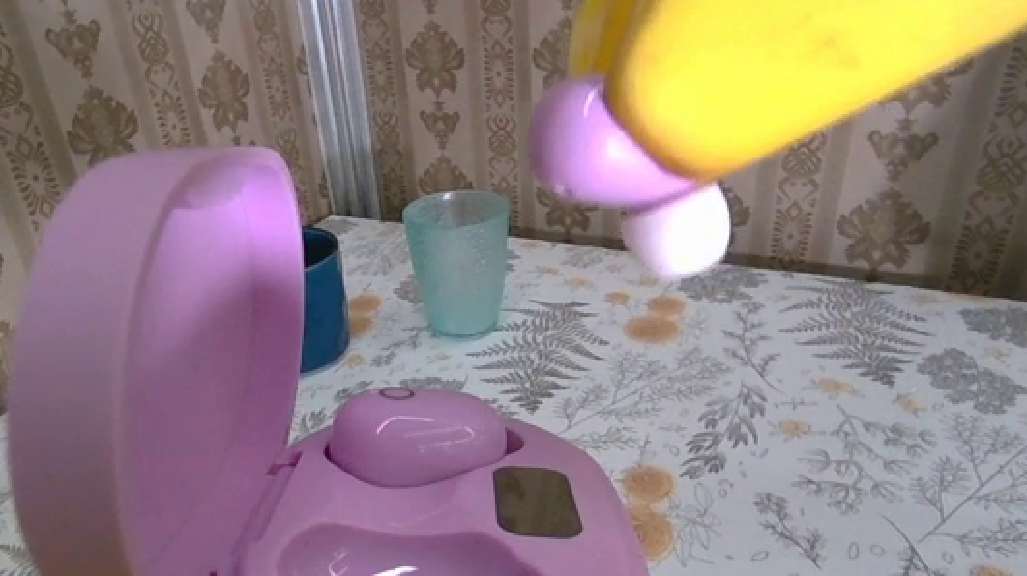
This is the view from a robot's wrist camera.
<question>When the cup at pixel x=457, y=230 is moved to the lilac charging case at pixel x=422, y=571, is the motion up or down in the image?
(a) up (b) down</question>
<answer>(b) down</answer>
<question>Would you say the cup at pixel x=457, y=230 is narrower than 4 inches?
(a) No (b) Yes</question>
<answer>(b) Yes</answer>
<question>Destination is the cup at pixel x=457, y=230. Moving the lilac charging case at pixel x=422, y=571 there: closer to the camera or farther from the camera?
(a) closer (b) farther</question>
<answer>(b) farther</answer>
